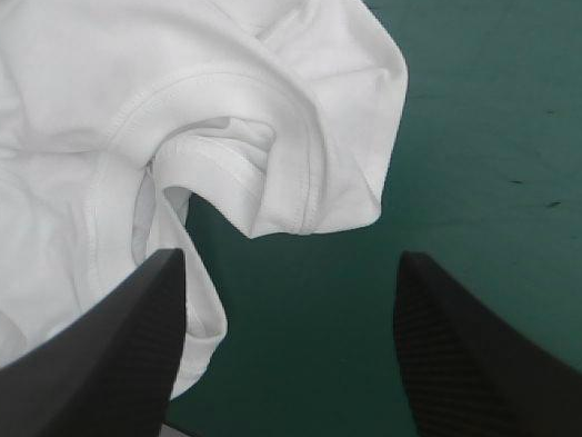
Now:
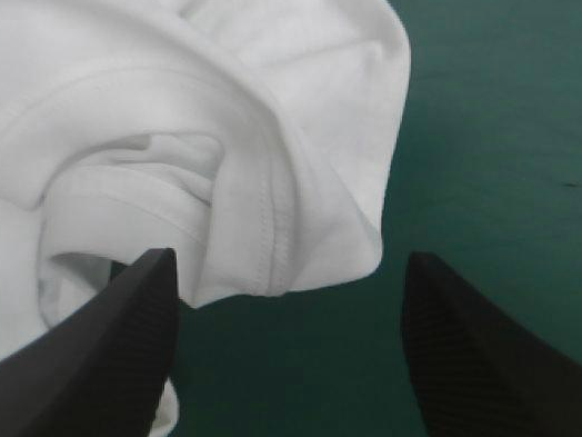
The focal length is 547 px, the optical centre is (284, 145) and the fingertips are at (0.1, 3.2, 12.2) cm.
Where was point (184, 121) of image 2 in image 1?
[252, 112]
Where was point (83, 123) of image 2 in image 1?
[186, 107]
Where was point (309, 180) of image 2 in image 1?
[334, 154]
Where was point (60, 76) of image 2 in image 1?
[174, 74]
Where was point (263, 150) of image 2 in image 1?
[304, 133]
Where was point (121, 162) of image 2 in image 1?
[208, 136]
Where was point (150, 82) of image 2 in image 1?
[232, 83]
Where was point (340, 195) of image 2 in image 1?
[354, 167]
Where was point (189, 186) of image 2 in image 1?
[251, 156]
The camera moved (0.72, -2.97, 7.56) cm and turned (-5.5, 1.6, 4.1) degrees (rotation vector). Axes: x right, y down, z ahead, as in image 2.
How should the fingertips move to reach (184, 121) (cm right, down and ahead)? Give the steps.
Same point in image 1: (252, 112)
Lens distortion: small
With the camera's turn undone = (252, 112) rotated by (5.5, -1.6, -4.1) degrees = (232, 62)
Parallax in y = 62 - 121 = -59 px
Pixels from centre = 62 - 145 = -83 px
Depth = (focal length × move down - pixels from centre × move ahead) / parallax = (547 × (-2.97) - (-83) × 7.56) / (-59) = (-1624.59 - (-627.48)) / (-59) = -997.11 / (-59) = 16.9 cm
Right of the camera = (x - centre x) × depth / focal length = (184 - 284) × 16.9 / 547 = -3.1 cm
Down from the camera = (y - centre y) × depth / focal length = (121 - 145) × 16.9 / 547 = -0.7 cm
Offset = (right, down, depth) - fingertips = (-3.1, -0.7, 16.9) - (0.1, 3.2, 12.2) = (-3.2, -3.9, 4.7) cm
Between the fingers? no
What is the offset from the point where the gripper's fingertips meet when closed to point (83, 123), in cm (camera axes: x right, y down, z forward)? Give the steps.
Same point in image 1: (186, 107)
Lens distortion: small
With the camera's turn undone = (186, 107) rotated by (5.5, -1.6, -4.1) degrees = (165, 61)
Parallax in x = 165 - 83 = 82 px
Pixels from centre = 165 - 284 = -119 px
Depth = (focal length × move right - pixels from centre × move ahead) / parallax = (547 × 0.72 - (-119) × 7.56) / 82 = (393.84 - (-899.64)) / 82 = 1293.48 / 82 = 15.8 cm
Right of the camera = (x - centre x) × depth / focal length = (83 - 284) × 15.8 / 547 = -5.8 cm
Down from the camera = (y - centre y) × depth / focal length = (123 - 145) × 15.8 / 547 = -0.6 cm
Offset = (right, down, depth) - fingertips = (-5.8, -0.6, 15.8) - (0.1, 3.2, 12.2) = (-5.9, -3.8, 3.6) cm
Between the fingers? no
